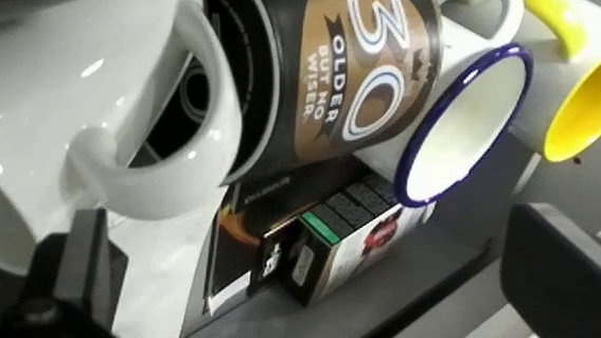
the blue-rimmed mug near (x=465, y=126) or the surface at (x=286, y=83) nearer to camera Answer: The surface at (x=286, y=83)
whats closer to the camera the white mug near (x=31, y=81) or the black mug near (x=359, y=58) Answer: The white mug
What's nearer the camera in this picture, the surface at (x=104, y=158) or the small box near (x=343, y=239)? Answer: The surface at (x=104, y=158)
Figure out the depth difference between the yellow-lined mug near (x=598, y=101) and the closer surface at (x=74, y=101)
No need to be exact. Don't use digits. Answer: Twenty-eight centimetres
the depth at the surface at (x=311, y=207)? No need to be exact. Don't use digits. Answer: Fifty centimetres
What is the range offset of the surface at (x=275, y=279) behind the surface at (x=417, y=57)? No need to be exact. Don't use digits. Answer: Twenty-seven centimetres
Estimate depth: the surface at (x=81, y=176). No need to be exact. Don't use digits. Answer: Eighteen centimetres
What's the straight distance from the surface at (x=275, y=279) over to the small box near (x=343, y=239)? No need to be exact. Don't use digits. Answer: Eight centimetres
